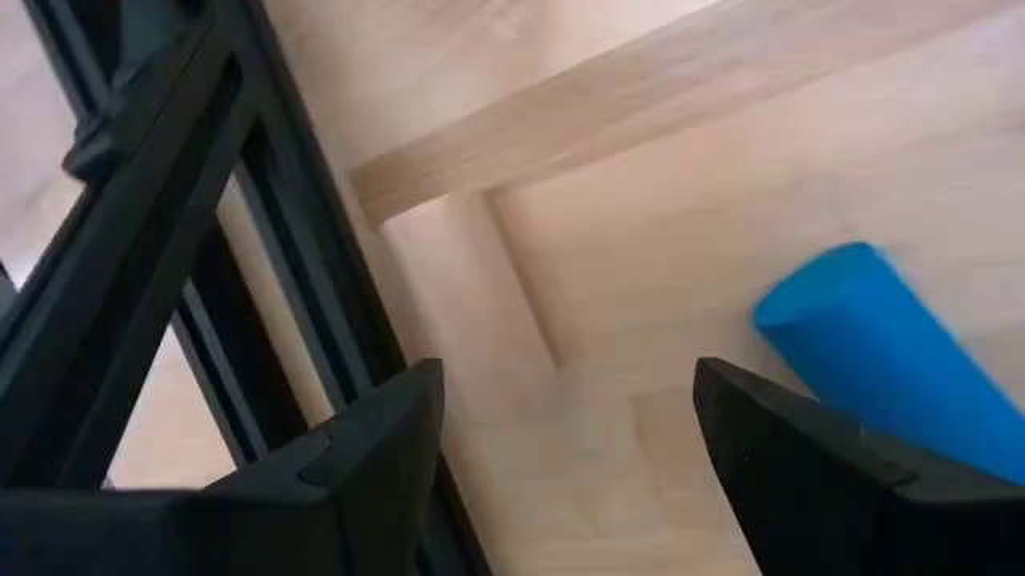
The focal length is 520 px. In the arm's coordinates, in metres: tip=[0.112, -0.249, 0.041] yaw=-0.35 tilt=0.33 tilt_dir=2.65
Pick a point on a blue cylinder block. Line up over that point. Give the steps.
Blue cylinder block: pixel (881, 372)
Spot straight below the gripper: (608, 303)
Error right in the image ≈ 0.066 m
Error up in the image ≈ -0.002 m
Image right, in the arm's axes = (cos(yaw), sin(yaw)) = (cos(-0.35), sin(-0.35)) = (0.939, -0.343)
Image up, in the arm's axes = (-sin(yaw), cos(yaw)) = (0.343, 0.939)
Move = error right × image right + error up × image up = 0.066 × (0.939, -0.343) + (-0.002) × (0.343, 0.939) = (0.061, -0.025) m
Target = tip + move = (0.112, -0.249) + (0.061, -0.025) = (0.173, -0.274) m
Length of the move = √(0.061² + (-0.025)²) = 0.066 m
Lined up already (within 0.02 m)? 0.066 ≥ 0.02, so no
